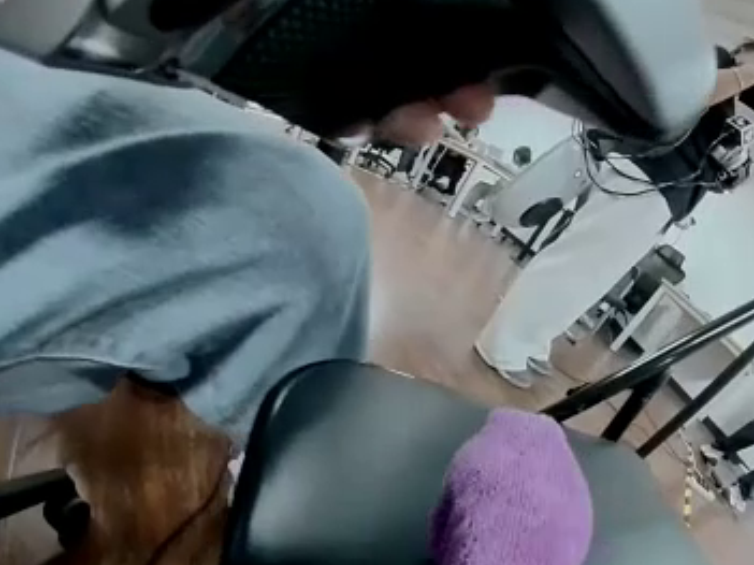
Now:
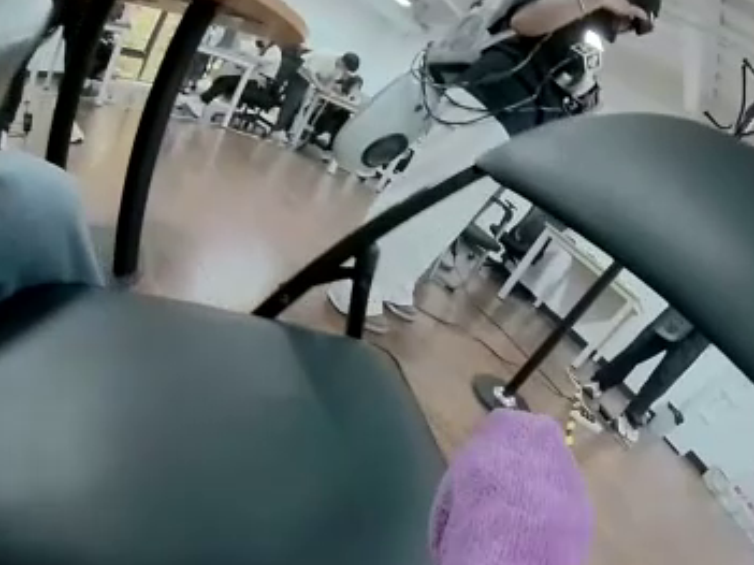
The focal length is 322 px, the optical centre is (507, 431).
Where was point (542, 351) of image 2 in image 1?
[674, 423]
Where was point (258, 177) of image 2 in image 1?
[392, 216]
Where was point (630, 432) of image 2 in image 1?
[739, 503]
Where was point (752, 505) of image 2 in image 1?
out of view
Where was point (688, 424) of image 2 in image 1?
out of view
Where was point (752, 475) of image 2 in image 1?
out of view
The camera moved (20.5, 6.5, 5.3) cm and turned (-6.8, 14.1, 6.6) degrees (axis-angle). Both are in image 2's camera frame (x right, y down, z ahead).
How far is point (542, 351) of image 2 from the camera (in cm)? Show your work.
Match in image 1: (674, 423)
Lens distortion: too large to triangulate
Depth ≈ 122.1 cm
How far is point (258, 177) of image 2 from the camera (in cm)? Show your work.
Match in image 1: (392, 216)
Lens distortion: too large to triangulate
Depth ≈ 155.0 cm
